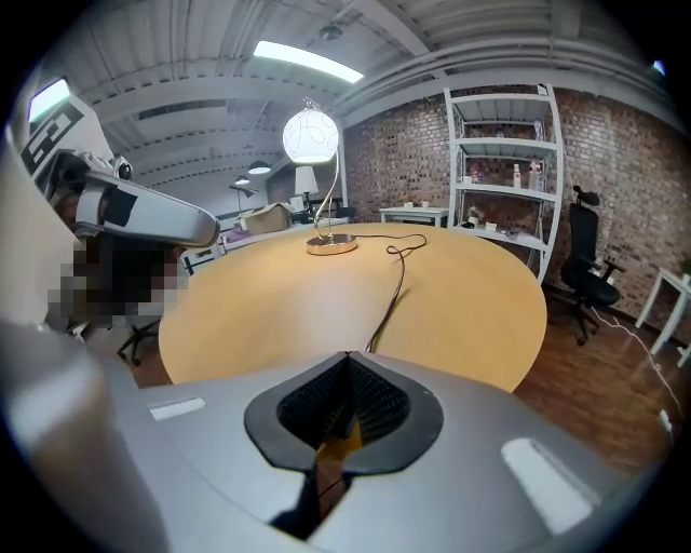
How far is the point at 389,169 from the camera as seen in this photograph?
7.638 feet

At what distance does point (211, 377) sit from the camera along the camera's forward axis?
0.385 ft

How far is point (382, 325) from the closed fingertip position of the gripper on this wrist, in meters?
0.082

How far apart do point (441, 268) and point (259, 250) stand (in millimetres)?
602

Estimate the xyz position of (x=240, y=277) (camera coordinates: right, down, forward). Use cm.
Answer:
(-25.4, 1.2, 35.0)

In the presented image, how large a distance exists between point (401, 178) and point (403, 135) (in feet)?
2.190

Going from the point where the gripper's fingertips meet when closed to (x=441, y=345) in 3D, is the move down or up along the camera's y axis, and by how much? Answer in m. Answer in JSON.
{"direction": "down", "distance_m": 0.020}

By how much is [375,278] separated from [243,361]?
0.758 ft

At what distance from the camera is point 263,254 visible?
0.516 m

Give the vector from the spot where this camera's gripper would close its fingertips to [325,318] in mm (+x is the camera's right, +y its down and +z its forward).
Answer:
(-19, 5, 92)

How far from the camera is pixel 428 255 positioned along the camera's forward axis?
36.9cm

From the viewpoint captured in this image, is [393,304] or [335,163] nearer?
[393,304]

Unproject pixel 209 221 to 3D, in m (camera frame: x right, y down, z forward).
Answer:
(-0.095, -0.035, 0.091)

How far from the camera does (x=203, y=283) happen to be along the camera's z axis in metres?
0.336

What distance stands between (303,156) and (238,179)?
545.1 centimetres

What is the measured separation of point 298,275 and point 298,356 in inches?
7.89

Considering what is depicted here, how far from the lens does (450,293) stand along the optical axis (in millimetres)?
218

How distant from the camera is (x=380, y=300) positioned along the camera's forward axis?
0.222 m

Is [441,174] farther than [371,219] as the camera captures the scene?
No

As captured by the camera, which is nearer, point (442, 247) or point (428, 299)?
point (428, 299)

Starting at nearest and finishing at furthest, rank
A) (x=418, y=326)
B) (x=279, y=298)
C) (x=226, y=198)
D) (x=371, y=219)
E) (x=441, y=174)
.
(x=418, y=326), (x=279, y=298), (x=441, y=174), (x=371, y=219), (x=226, y=198)

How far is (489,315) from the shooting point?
0.532ft

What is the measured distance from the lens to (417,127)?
5.662 feet

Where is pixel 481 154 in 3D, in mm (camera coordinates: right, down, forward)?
(1513, -1317, 1270)

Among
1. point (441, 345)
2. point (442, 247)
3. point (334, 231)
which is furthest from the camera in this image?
point (334, 231)

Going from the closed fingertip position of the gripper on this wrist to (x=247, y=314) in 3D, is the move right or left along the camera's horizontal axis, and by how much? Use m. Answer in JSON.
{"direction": "left", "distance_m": 0.138}

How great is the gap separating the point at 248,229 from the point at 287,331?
87.2 cm
